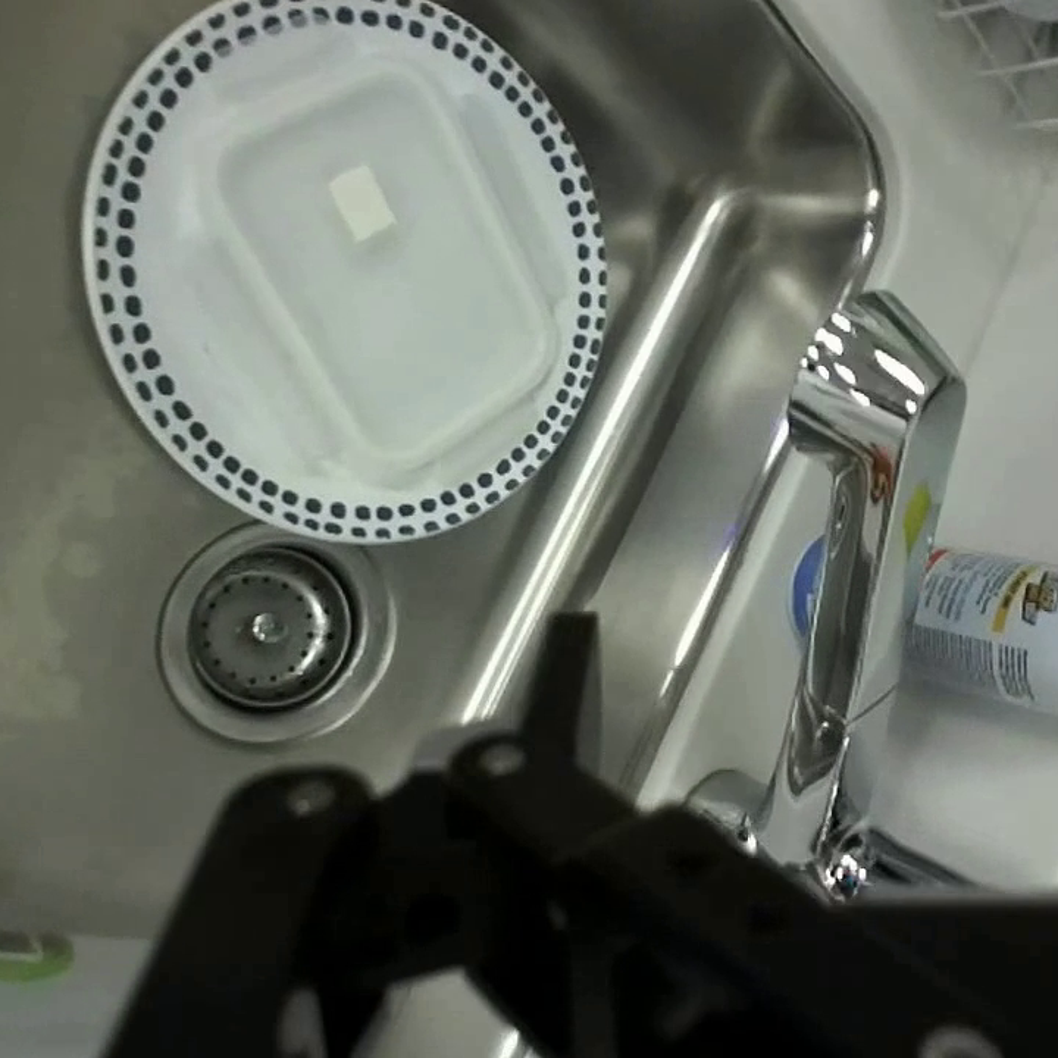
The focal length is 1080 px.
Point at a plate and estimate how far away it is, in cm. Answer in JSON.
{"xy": [346, 229], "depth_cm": 52.3}
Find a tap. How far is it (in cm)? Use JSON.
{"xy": [875, 406], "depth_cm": 33.7}
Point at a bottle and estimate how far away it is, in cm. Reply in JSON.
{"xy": [1032, 637], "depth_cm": 46.1}
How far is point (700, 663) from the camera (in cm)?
53.6
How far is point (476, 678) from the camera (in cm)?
58.2
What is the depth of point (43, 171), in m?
0.444
